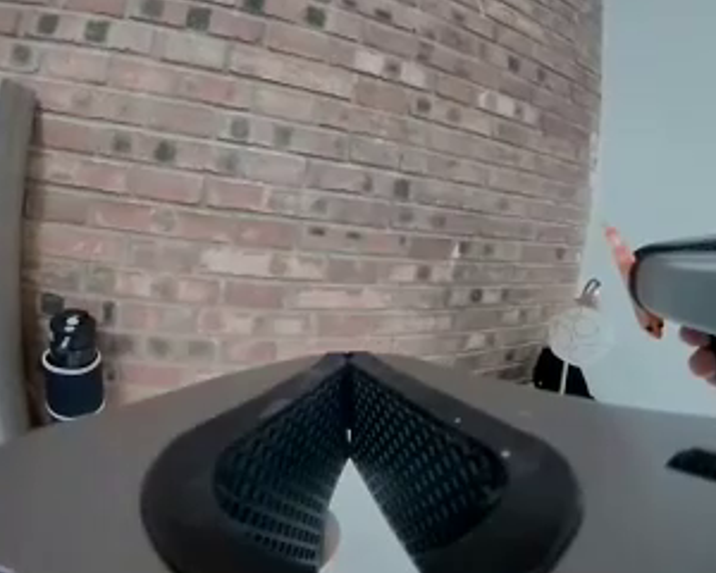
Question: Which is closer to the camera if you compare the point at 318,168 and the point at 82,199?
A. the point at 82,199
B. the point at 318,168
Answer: A

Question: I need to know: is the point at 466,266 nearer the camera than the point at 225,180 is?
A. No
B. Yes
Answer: A

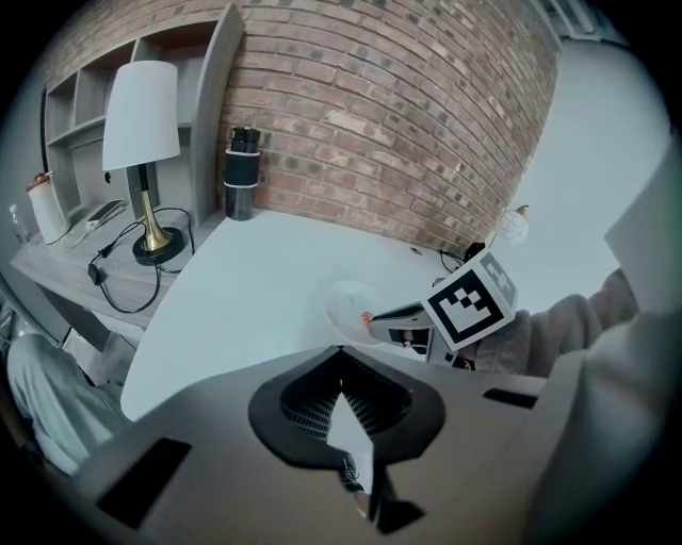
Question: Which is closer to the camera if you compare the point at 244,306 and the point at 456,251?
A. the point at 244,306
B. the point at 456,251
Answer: A

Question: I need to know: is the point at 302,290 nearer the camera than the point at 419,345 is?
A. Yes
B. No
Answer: B

